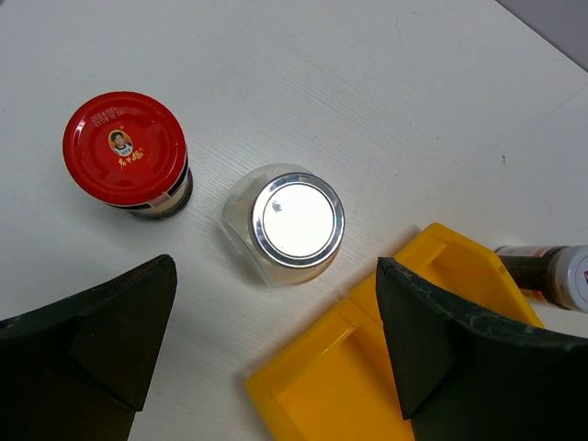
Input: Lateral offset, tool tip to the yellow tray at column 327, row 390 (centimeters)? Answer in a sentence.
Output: The TCP must translate sideways to align with the yellow tray at column 327, row 390, by 4.5 cm right.
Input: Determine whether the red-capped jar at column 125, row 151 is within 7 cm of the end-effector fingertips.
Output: no
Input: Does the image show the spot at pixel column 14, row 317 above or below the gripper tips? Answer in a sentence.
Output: The spot at pixel column 14, row 317 appears below the gripper tips in the image.
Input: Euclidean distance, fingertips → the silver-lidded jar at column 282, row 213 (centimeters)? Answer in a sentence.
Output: The silver-lidded jar at column 282, row 213 sits 10.4 cm from the gripper's fingertips.
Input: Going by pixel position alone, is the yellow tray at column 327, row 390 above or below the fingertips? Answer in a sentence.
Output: The yellow tray at column 327, row 390 appears below the fingertips in the picture.
